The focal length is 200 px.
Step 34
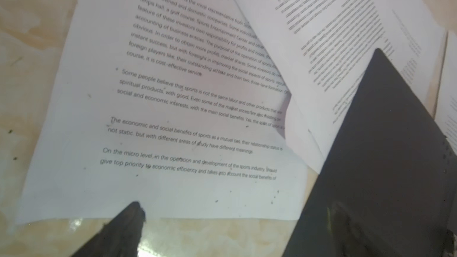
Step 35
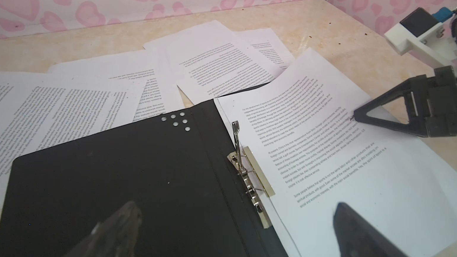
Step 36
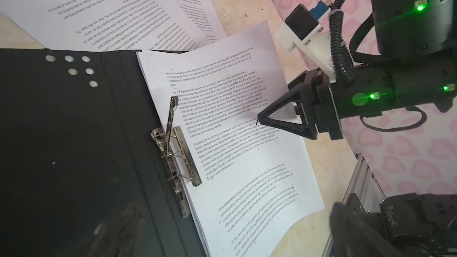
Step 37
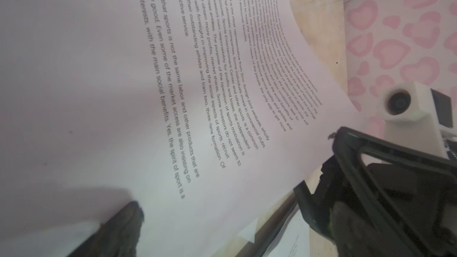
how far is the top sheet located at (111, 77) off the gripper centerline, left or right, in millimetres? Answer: Estimate: 53mm to the left.
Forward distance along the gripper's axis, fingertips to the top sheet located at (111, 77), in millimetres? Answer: Looks like 22mm.
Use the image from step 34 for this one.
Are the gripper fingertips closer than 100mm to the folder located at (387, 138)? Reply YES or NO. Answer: NO
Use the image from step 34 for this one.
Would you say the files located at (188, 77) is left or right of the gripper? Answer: Should be left.
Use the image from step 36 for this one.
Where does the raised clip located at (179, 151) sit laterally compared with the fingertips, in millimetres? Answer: My estimate is 61mm to the left.
